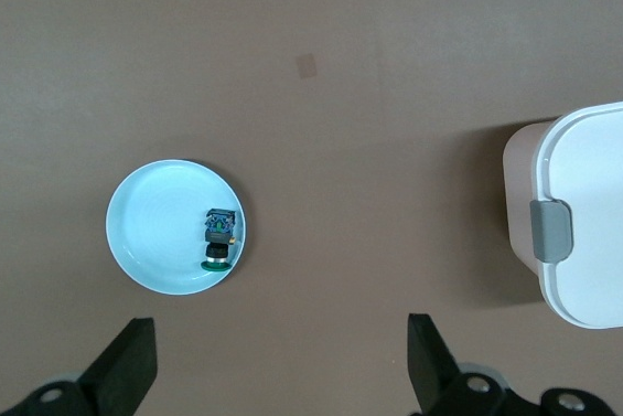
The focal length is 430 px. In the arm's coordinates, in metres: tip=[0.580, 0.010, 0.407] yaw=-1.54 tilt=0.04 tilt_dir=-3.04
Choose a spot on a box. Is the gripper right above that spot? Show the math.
Box: at (607, 211)
Going straight down, the gripper lands at: (302, 167)
Offset right in the picture ≈ 0.305 m
Offset up in the picture ≈ -0.028 m
Picture right, in the arm's axes = (cos(yaw), sin(yaw)) = (cos(-1.54), sin(-1.54)) = (0.031, -1.000)
Picture up, in the arm's axes = (-sin(yaw), cos(yaw)) = (1.000, 0.031)
Move = offset right * picture right + offset up * picture up = 0.305 * (0.031, -1.000) + (-0.028) * (1.000, 0.031) = (-0.019, -0.306) m
Goal = tip + move = (0.580, 0.010) + (-0.019, -0.306) = (0.561, -0.296) m
Length of the move = sqrt((-0.019)^2 + (-0.306)^2) = 0.307 m
Lined up (within 0.02 m)? 0.307 >= 0.02, so no
